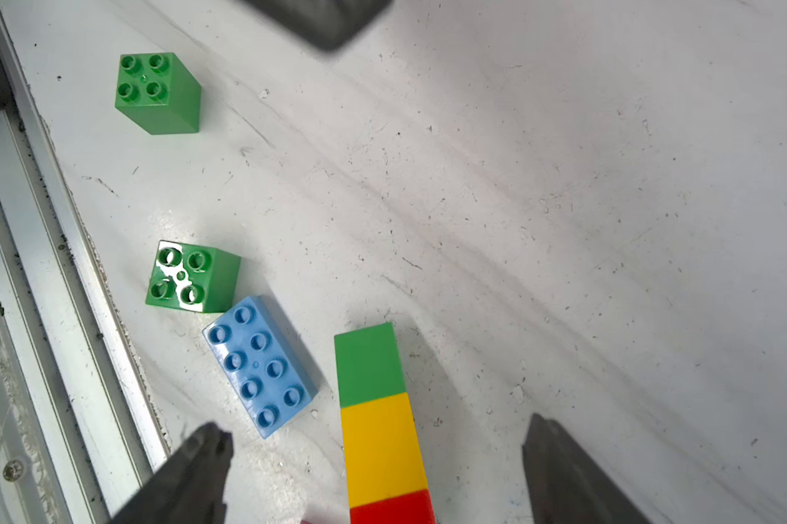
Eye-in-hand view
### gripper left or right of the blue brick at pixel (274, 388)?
right

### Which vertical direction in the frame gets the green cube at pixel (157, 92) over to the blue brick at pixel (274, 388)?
down

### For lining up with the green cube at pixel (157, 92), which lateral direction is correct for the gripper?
left

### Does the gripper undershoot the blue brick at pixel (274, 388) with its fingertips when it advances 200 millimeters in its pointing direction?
no

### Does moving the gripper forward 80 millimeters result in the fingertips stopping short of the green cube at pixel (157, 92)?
yes

